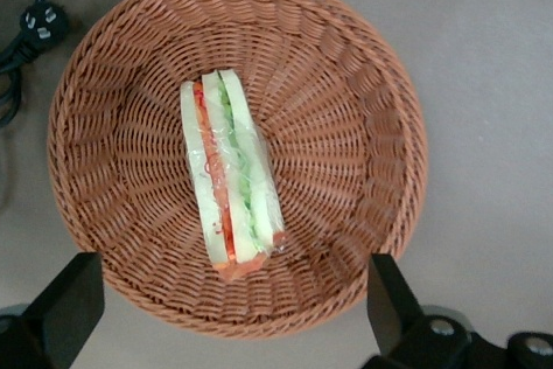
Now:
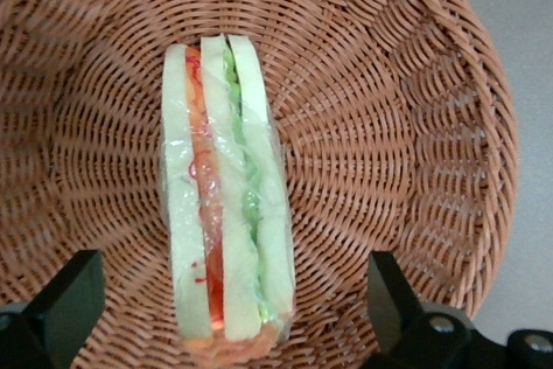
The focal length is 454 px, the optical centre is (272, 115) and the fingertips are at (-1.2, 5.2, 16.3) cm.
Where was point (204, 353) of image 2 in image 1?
[226, 271]
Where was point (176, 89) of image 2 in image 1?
[190, 115]
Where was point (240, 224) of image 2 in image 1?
[238, 197]
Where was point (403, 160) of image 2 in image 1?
[357, 135]
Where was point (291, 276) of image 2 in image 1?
[273, 223]
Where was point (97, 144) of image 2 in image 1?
[146, 154]
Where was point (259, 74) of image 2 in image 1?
[243, 96]
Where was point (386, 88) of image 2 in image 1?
[337, 86]
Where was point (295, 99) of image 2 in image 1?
[273, 105]
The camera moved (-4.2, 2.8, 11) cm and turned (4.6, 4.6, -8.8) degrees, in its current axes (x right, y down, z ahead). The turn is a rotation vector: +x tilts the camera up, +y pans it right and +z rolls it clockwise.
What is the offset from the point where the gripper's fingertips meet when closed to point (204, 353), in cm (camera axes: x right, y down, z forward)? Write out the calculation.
In image 1: (226, 271)
Lens distortion: small
Corrected for the turn = (226, 271) rotated by (-4.6, -4.6, 8.8) degrees = (159, 303)
Shift in y = 303 - 353 = -50 px
Pixels from centre = 303 - 115 = 188 px
Depth = (focal length * move down - pixels from centre * move ahead) / shift = (454 * 2.8 - 188 * 11) / (-50) = (1271.2 - 2068) / (-50) = -796.8 / (-50) = 15.9 cm
Right of the camera = (x - centre x) * depth / focal length = (204 - 272) * 15.9 / 454 = -2.4 cm
Down from the camera = (y - centre y) * depth / focal length = (353 - 115) * 15.9 / 454 = 8.3 cm
From the fingertips = (right, down, depth) - fingertips = (-2.4, 8.3, 15.9) - (-1.2, 5.2, 16.3) = (-1.2, 3.1, -0.4) cm
Between the fingers? no
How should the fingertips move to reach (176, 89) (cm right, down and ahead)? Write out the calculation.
In image 1: (190, 115)
Lens distortion: small
Corrected for the turn = (190, 115) rotated by (-4.6, -4.6, 8.8) degrees = (150, 136)
Shift in y = 136 - 89 = 47 px
Pixels from centre = 136 - 115 = 21 px
Depth = (focal length * move down - pixels from centre * move ahead) / shift = (454 * 2.8 - 21 * 11) / 47 = (1271.2 - 231) / 47 = 1040.2 / 47 = 22.1 cm
Right of the camera = (x - centre x) * depth / focal length = (176 - 272) * 22.1 / 454 = -4.7 cm
Down from the camera = (y - centre y) * depth / focal length = (89 - 115) * 22.1 / 454 = -1.3 cm
From the fingertips = (right, down, depth) - fingertips = (-4.7, -1.3, 22.1) - (-1.2, 5.2, 16.3) = (-3.5, -6.5, 5.8) cm
Between the fingers? no
